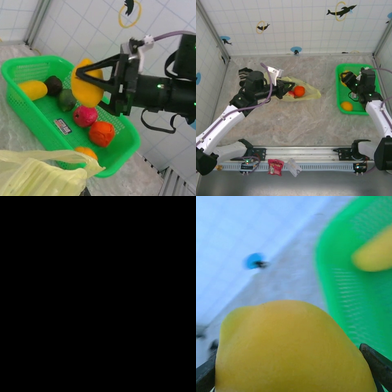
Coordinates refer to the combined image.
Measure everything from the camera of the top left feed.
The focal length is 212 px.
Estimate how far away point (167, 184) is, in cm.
68.0
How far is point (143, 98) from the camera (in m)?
0.347
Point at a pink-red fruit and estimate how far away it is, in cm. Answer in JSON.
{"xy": [84, 116], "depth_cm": 60.1}
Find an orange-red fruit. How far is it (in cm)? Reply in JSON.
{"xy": [101, 133], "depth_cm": 58.1}
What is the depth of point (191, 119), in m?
0.347
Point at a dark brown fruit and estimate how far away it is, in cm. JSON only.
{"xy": [54, 84], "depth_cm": 63.6}
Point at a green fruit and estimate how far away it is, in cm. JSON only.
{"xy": [65, 100], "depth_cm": 62.1}
